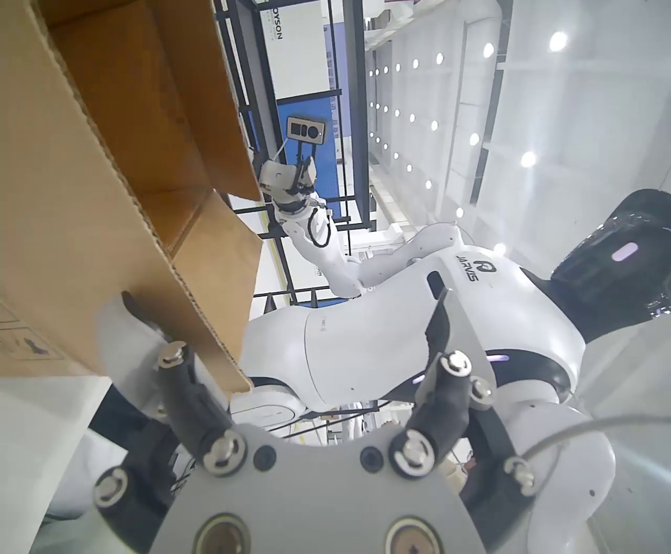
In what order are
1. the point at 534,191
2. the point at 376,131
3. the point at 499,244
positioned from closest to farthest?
the point at 534,191
the point at 499,244
the point at 376,131

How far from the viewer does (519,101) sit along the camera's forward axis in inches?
131.96

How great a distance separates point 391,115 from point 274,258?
4554 mm

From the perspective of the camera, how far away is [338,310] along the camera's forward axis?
539mm

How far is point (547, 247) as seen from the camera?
11.749ft

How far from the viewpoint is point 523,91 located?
3.262 meters

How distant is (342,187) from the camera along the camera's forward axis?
3.193m

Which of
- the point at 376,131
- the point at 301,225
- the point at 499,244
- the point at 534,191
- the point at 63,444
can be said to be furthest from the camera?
the point at 376,131

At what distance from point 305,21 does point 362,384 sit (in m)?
3.096

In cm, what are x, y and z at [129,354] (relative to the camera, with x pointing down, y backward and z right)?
(2.2, -7.4, -5.8)

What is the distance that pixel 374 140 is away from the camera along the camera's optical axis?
19.756ft

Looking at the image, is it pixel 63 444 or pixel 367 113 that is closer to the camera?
pixel 63 444

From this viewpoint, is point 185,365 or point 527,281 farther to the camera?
point 527,281

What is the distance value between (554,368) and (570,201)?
431.8 centimetres

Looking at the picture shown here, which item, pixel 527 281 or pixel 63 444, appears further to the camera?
pixel 527 281

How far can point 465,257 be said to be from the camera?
430 mm

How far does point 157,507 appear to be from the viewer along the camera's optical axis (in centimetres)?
5.8

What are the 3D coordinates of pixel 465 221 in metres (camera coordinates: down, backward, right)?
(-1.137, -4.708, 2.753)

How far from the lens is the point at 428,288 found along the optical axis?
0.442 meters

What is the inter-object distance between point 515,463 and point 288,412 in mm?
529

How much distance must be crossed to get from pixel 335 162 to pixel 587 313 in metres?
2.968

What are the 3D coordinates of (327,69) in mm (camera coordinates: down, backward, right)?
(-2117, -2421, 66)

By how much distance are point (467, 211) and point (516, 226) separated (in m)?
0.910
